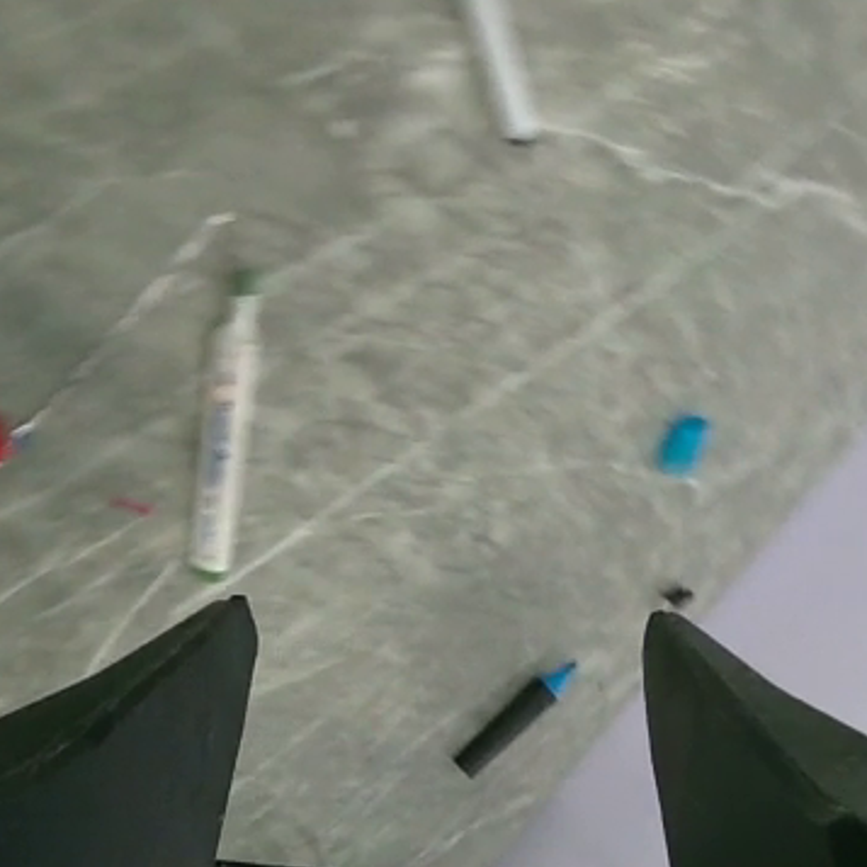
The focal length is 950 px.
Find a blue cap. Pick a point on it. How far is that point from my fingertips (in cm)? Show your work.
Where the fingertips would meet: at (447, 626), depth ≈ 14.9 cm
Blue cap: at (686, 440), depth ≈ 53.3 cm
Forward = object depth - fingertip depth = 53.3 - 14.9 = 38.4 cm
Right of the fingertips ≈ 11.8 cm
Down from the fingertips ≈ -5.9 cm
Distance = √(forward² + right² + down²) = √(38.4² + 11.8² + (-5.9)²) = 40.6 cm
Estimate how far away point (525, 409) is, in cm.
42.0
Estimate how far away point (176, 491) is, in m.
0.31
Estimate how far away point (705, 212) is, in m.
0.43
